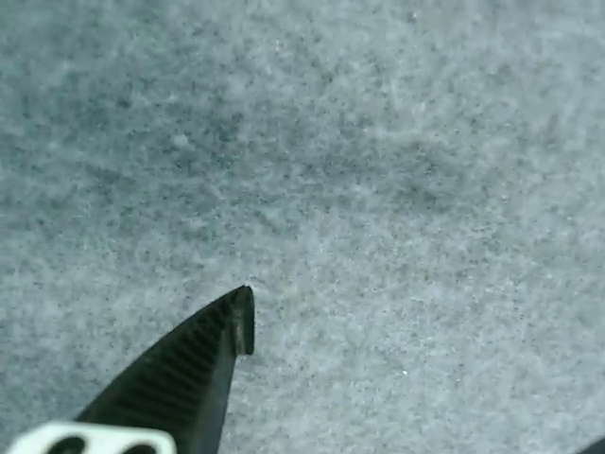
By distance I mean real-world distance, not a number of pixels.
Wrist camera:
* **dist the spot at pixel 89,191 to the spot at pixel 430,152:** 11.7 cm
* **line length the spot at pixel 284,251 to the spot at pixel 306,148:** 3.7 cm
* **lens-to-spot at pixel 487,305 distance:** 16.2 cm
